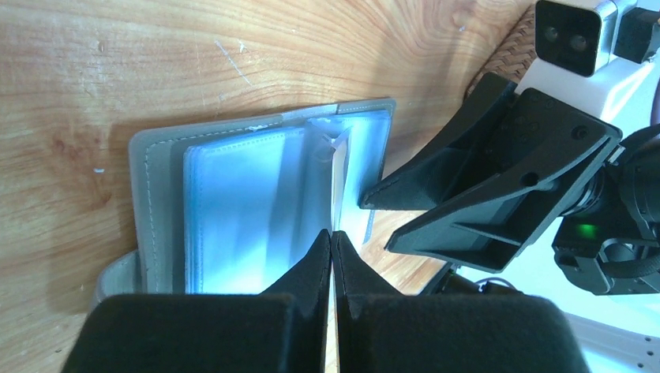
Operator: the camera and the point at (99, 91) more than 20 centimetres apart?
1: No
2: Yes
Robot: 1
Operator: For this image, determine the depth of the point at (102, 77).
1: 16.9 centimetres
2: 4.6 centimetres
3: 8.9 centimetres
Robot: 3
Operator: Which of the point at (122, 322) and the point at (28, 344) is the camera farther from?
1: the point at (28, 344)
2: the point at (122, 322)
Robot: 1
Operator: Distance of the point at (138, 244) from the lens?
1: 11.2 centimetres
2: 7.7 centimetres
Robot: 1
